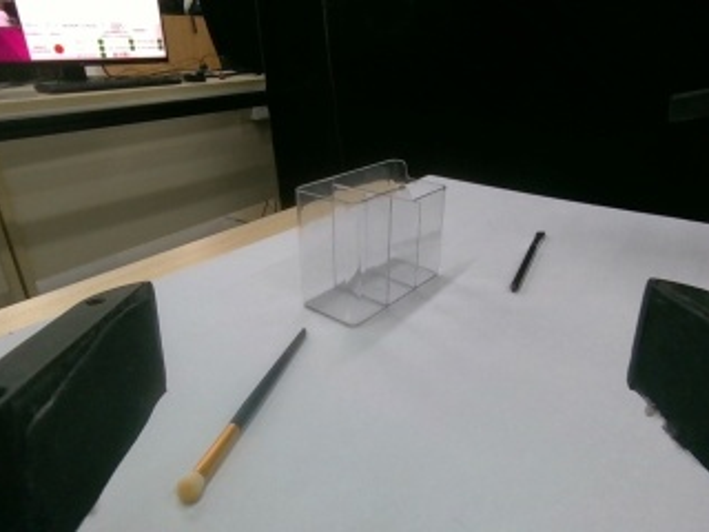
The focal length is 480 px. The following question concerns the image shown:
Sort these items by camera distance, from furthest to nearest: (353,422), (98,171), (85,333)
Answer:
1. (98,171)
2. (353,422)
3. (85,333)

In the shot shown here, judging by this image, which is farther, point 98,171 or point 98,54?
point 98,54

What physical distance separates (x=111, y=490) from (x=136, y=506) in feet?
0.059

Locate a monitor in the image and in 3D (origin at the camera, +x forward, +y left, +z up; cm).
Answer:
(67, 29), at (151.1, 91.5, 75.3)

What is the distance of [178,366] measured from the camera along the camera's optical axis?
32.8 centimetres

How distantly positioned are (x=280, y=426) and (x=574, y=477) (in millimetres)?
159

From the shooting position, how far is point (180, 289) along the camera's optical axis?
42.9 cm

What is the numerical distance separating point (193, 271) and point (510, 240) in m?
0.335

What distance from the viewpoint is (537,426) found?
0.908 feet

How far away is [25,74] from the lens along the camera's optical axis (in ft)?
5.051

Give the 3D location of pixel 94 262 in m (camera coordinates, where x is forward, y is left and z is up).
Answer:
(1.512, 0.828, 0.011)

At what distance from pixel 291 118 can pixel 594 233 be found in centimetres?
110.1

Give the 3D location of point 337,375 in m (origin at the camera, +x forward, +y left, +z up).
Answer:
(0.320, 0.011, -0.073)

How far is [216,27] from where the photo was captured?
84.53 inches

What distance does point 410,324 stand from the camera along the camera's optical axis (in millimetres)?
376

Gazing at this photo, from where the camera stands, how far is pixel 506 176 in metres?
1.108

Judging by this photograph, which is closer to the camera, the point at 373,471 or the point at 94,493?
the point at 94,493

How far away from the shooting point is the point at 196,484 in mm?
231
